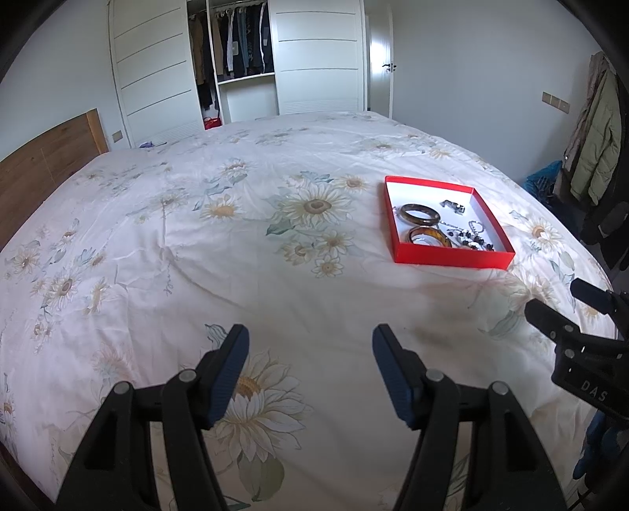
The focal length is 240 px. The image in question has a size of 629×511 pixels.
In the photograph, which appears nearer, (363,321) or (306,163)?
(363,321)

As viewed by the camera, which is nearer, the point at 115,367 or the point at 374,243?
the point at 115,367

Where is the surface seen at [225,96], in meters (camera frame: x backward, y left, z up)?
(-1.958, 0.896, 1.756)

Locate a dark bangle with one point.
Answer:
[420, 214]

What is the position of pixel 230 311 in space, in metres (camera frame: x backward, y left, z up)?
(-0.282, 0.100, -0.057)

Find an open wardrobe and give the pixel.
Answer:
(236, 59)

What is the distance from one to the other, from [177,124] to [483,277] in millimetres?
2389

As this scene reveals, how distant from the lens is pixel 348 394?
0.21 meters

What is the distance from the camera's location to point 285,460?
0.539ft

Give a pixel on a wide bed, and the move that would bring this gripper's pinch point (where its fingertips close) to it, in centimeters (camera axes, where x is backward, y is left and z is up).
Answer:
(197,244), offset (-25.9, 20.0, 7.1)

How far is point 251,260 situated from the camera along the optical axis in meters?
0.35

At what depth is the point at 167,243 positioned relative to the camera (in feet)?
1.30

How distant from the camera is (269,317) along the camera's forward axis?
0.28 metres

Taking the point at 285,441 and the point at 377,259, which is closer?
the point at 285,441

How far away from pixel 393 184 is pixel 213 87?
2185 mm

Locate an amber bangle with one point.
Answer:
(432, 234)

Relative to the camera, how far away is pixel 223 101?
1945mm

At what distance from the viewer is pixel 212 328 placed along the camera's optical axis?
264 millimetres

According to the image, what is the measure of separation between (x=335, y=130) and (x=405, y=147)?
0.32 m

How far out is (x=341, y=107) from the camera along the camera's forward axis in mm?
1898

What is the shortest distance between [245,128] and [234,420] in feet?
3.99

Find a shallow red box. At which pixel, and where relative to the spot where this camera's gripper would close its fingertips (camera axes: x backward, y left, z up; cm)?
(452, 260), offset (-17.6, -20.3, 4.2)
